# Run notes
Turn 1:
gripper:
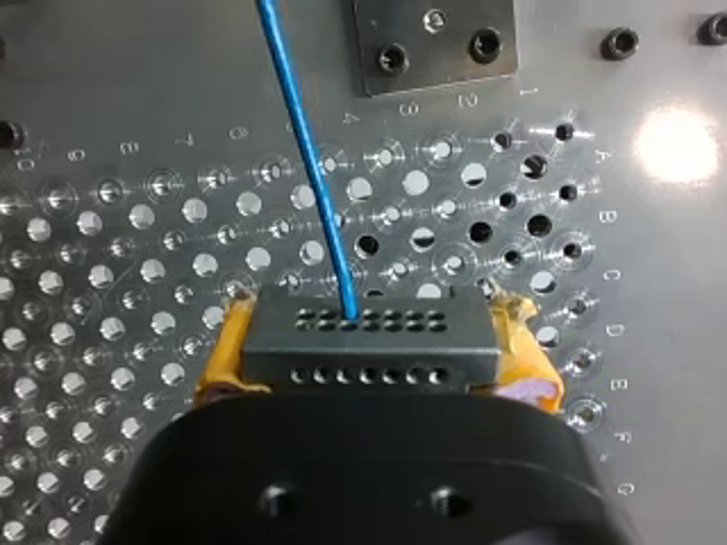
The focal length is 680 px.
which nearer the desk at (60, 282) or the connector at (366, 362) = the connector
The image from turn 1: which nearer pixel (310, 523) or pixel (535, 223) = pixel (310, 523)
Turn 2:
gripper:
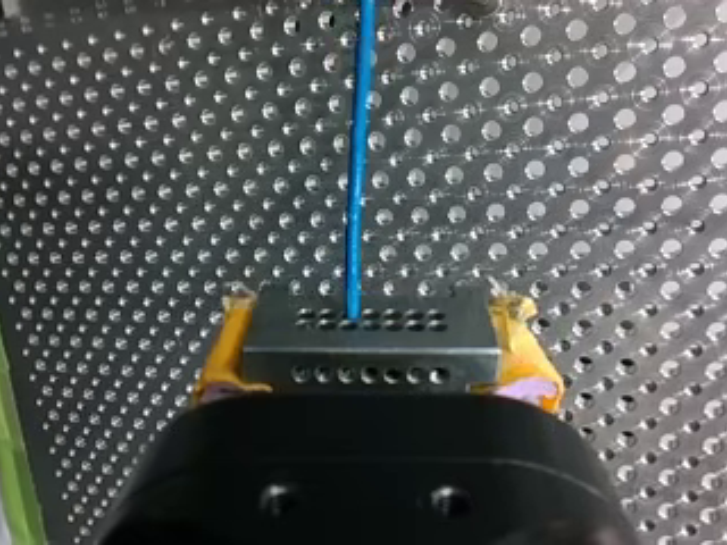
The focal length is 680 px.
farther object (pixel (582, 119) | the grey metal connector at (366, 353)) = pixel (582, 119)
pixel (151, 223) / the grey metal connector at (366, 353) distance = 35 centimeters
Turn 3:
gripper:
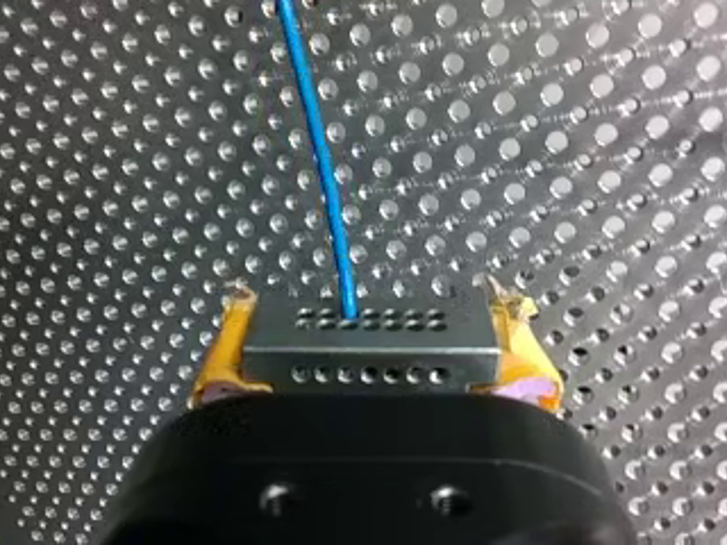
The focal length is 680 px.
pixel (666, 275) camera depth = 32 centimeters
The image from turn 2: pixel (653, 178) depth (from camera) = 33 centimeters
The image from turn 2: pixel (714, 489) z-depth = 36 centimeters
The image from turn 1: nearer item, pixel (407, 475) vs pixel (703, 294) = pixel (407, 475)
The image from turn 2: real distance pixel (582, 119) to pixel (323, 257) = 16 centimeters
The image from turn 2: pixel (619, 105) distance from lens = 32 centimeters
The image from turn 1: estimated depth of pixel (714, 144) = 24 centimeters
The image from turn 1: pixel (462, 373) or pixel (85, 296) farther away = pixel (85, 296)
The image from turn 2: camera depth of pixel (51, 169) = 45 centimeters
